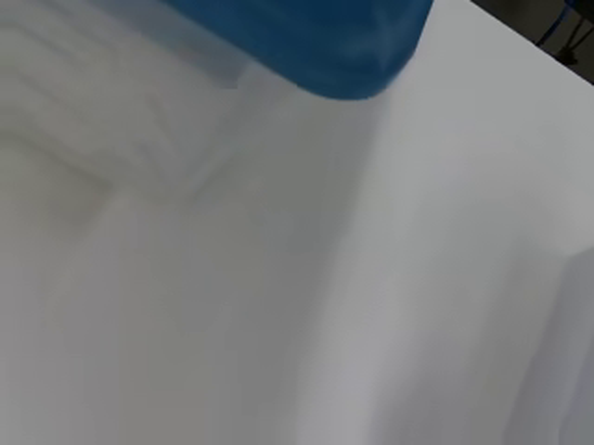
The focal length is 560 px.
extra camera distance the spot at pixel <505, 240> compared to the spot at pixel <127, 360> = 17 cm
the spot at pixel <335, 193> camera depth = 39 cm
the spot at pixel <257, 386> depth estimate = 31 cm
the spot at pixel <479, 338> range from camera = 40 cm
